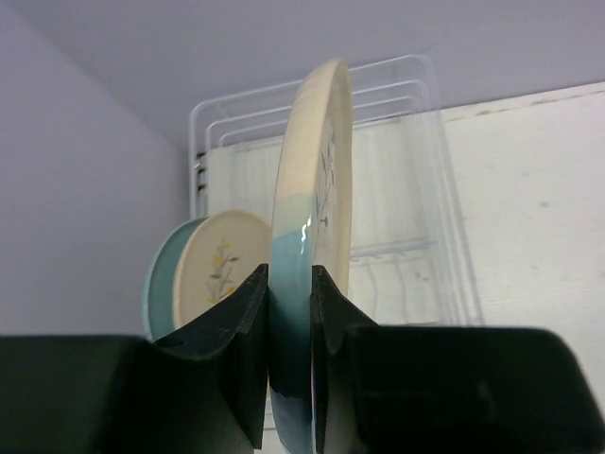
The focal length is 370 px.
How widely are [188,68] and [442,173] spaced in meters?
0.352

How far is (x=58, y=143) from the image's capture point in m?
0.365

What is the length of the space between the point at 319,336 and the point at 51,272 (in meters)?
0.358

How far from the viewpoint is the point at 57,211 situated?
1.165ft

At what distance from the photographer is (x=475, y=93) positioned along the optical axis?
1.631 feet

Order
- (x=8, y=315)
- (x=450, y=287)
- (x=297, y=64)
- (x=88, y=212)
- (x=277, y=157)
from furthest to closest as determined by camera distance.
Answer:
1. (x=277, y=157)
2. (x=450, y=287)
3. (x=297, y=64)
4. (x=88, y=212)
5. (x=8, y=315)

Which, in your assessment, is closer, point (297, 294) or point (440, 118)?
point (297, 294)

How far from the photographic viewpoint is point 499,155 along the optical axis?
1.626 ft

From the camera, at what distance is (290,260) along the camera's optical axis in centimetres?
11.0

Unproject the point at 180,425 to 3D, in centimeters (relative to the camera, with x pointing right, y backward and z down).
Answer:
(-1.6, -4.8, 2.5)

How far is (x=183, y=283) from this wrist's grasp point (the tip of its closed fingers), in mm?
214

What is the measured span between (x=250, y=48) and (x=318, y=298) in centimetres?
37.3

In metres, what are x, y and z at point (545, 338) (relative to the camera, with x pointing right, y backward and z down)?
(0.023, -0.034, 0.010)

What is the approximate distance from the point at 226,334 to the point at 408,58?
437 millimetres

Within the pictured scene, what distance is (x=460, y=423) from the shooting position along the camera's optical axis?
29 mm

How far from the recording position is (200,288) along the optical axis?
13.64 inches

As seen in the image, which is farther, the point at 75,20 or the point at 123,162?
the point at 123,162

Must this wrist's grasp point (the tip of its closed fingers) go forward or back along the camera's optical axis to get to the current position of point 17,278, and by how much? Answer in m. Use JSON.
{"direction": "forward", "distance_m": 0.160}

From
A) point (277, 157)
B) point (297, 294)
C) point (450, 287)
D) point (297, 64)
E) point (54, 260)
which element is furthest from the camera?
point (277, 157)

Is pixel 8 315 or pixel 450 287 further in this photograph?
pixel 450 287

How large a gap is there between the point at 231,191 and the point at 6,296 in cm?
32.7

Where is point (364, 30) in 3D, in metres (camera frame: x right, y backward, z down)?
(0.063, -0.387, -0.212)

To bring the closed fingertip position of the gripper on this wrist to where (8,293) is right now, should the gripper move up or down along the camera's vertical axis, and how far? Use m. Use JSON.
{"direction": "down", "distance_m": 0.034}

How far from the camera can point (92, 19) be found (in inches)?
13.68

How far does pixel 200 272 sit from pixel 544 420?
34.4 cm

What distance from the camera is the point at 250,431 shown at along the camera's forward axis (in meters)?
0.083

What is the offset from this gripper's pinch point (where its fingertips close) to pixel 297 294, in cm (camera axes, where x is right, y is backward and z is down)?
(0.4, 4.0, 0.2)
